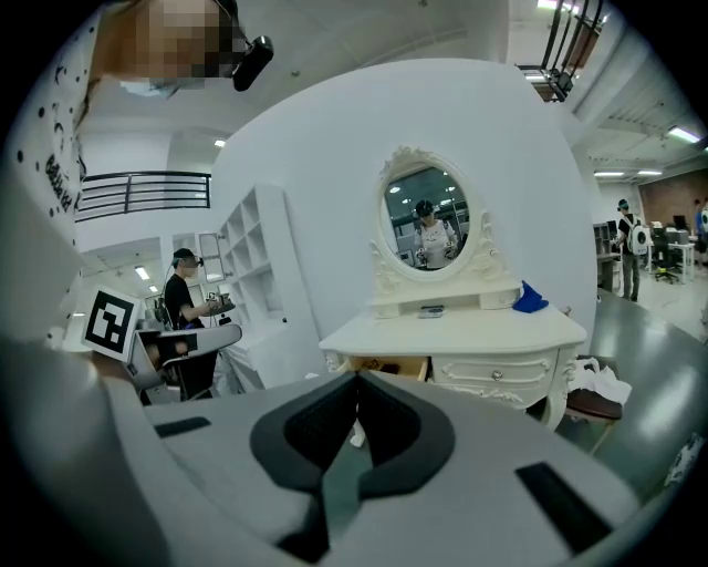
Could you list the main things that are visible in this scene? Visible are a dressing table with a mirror, a white shelving unit, a blue cloth, a stool with white material on it, a black railing, several people and a gripper.
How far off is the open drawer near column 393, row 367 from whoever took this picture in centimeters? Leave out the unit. 62.5
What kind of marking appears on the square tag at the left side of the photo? The tag bears a black-and-white blocky pattern resembling a fiducial marker.
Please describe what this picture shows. A wide-angle view past a gripper's dark jaws shows an ornate white dressing table with an oval mirror against a white wall, with people wearing headgear elsewhere in a large indoor workspace.
